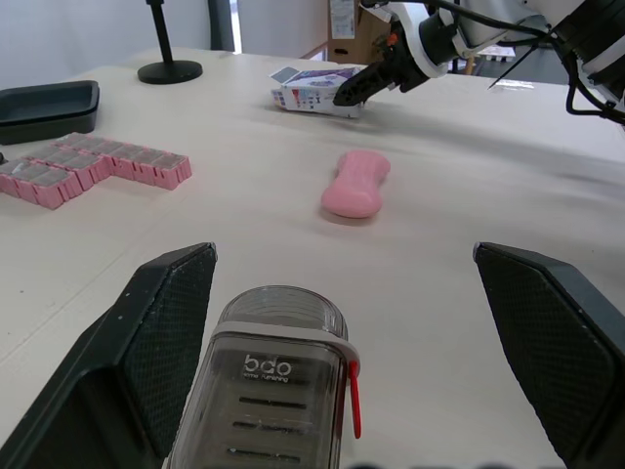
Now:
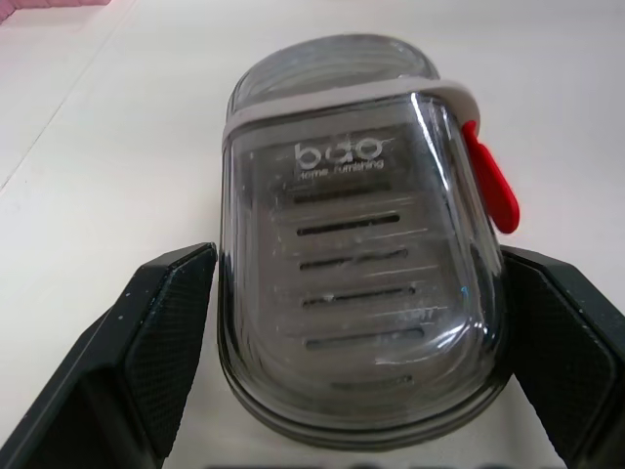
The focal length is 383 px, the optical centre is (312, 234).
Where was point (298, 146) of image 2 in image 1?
[248, 355]
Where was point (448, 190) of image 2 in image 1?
[321, 402]
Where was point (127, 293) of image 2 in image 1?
on the gripper
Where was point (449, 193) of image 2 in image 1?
[320, 405]
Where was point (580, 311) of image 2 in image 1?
on the gripper
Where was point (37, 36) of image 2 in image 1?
[119, 200]
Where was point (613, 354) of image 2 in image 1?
on the gripper
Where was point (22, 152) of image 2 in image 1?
[82, 286]
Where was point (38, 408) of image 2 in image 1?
on the gripper
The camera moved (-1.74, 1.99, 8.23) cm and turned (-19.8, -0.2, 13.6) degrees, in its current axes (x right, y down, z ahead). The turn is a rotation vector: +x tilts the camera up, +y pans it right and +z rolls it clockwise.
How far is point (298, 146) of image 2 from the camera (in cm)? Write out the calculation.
Same point in image 1: (248, 355)
Lens distortion: small
With the camera's turn undone = (248, 355) rotated by (19.8, 0.2, -13.6) degrees = (266, 231)
Parallax in y = 231 - 146 = 85 px
Pixels from centre = 231 - 234 = -3 px
Depth = (focal length * move down - pixels from centre * move ahead) / parallax = (383 * 1.99 - (-3) * 8.23) / 85 = (762.17 - (-24.69)) / 85 = 786.86 / 85 = 9.3 cm
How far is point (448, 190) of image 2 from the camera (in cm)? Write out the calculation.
Same point in image 1: (321, 402)
Lens distortion: small
With the camera's turn undone = (321, 402) rotated by (19.8, 0.2, -13.6) degrees = (343, 255)
Parallax in x = 343 - 448 = -105 px
Pixels from centre = 343 - 312 = 31 px
Depth = (focal length * move right - pixels from centre * move ahead) / parallax = (383 * (-1.74) - 31 * 8.23) / (-105) = (-666.42 - 255.13) / (-105) = -921.55 / (-105) = 8.8 cm
